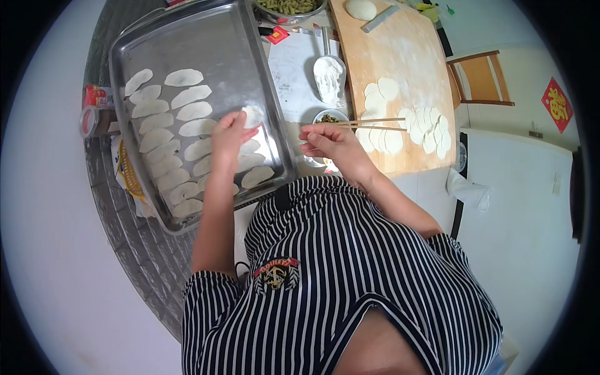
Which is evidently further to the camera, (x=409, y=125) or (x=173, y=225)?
(x=409, y=125)

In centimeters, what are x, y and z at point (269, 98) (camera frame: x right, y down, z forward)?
(-5.9, -24.5, 44.6)

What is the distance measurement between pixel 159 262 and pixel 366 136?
2.866 feet

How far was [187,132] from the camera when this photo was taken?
1.366 feet

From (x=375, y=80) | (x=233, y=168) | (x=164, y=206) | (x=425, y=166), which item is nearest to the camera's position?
(x=233, y=168)

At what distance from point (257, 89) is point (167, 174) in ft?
1.063

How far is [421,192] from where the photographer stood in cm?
161.9

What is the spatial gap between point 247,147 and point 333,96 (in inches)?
11.75

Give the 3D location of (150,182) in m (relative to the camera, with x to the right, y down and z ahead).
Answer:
(-0.372, -0.031, 0.402)

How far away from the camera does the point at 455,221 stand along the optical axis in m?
1.834

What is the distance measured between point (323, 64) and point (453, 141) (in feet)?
2.160

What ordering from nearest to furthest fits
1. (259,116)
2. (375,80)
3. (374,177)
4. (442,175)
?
1. (374,177)
2. (259,116)
3. (375,80)
4. (442,175)

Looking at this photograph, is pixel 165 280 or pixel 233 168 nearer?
pixel 233 168

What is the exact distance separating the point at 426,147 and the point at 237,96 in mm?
667

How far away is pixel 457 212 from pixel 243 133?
8.681ft

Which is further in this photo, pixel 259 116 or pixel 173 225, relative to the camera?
pixel 173 225

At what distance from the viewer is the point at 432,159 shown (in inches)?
23.79

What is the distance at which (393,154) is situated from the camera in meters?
0.567

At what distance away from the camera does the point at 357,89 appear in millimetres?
487

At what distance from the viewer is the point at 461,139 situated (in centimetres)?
152.3

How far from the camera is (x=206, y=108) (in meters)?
0.417

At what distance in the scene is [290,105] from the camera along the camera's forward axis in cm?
51.2

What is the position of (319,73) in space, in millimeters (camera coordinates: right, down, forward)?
(83, -359, 489)
